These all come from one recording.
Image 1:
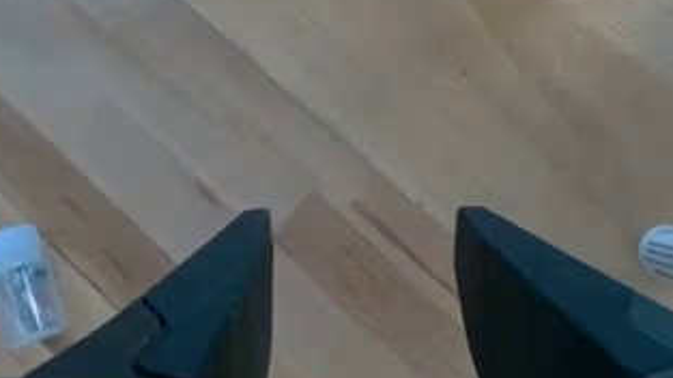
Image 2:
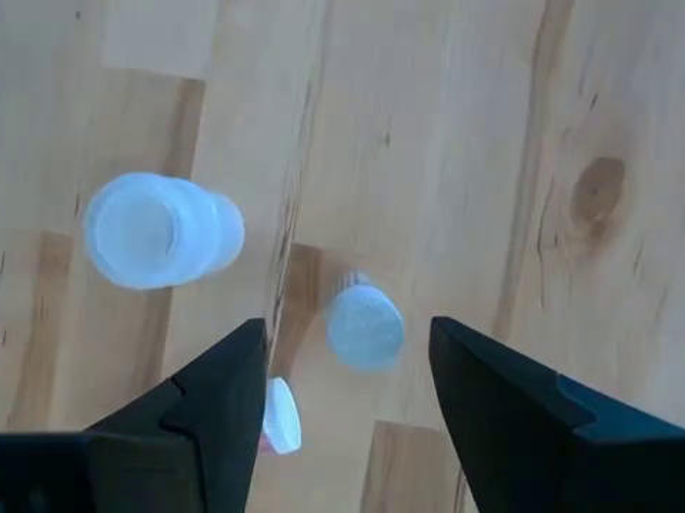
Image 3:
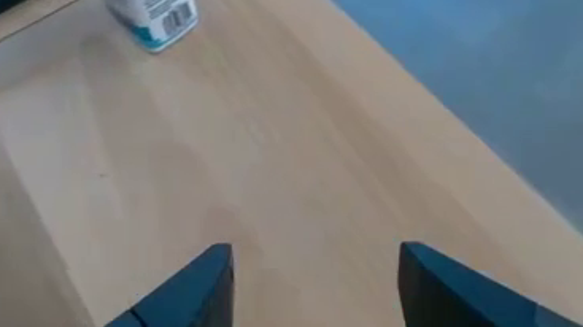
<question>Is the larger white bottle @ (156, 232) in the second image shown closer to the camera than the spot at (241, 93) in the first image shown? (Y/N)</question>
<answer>Y</answer>
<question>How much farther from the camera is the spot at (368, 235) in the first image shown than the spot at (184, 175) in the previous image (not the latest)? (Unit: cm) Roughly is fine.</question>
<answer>21 centimeters</answer>
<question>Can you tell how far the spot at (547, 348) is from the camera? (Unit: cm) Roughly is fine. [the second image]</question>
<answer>roughly 18 centimeters</answer>
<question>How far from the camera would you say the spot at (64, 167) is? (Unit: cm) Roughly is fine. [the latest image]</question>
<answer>roughly 26 centimeters</answer>
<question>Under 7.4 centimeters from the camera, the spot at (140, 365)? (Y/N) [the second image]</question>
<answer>N</answer>
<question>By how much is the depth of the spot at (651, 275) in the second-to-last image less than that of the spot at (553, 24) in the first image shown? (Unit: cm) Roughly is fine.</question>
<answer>5 centimeters</answer>
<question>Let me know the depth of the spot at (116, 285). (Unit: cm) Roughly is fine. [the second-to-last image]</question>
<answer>roughly 18 centimeters</answer>
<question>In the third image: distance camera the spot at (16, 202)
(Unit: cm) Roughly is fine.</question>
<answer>roughly 41 centimeters</answer>
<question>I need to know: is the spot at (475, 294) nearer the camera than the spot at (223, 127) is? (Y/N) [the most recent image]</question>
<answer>Y</answer>
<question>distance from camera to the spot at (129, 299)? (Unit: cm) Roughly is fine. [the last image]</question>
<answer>roughly 22 centimeters</answer>
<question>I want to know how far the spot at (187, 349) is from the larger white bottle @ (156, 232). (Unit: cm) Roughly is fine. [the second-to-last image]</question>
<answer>roughly 8 centimeters</answer>
